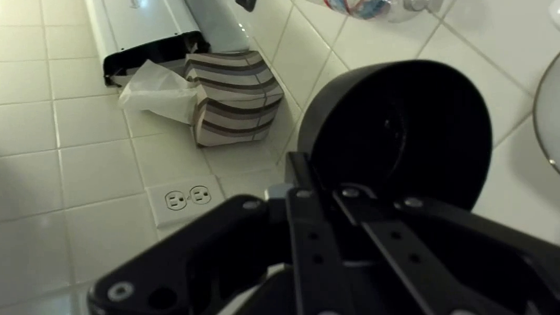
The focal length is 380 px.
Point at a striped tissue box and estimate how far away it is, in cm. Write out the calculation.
Pixel: (239, 95)
Edges: (229, 53), (241, 141)
Span in the image = √((241 - 229)² + (141 - 53)²) = 89 px
Real span ≈ 14.8 cm
Depth = focal length · real span / span in the image = 380 · 14.8 / 89 = 63.2 cm
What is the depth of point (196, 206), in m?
0.571
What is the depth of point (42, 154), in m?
0.579
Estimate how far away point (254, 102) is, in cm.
59.4
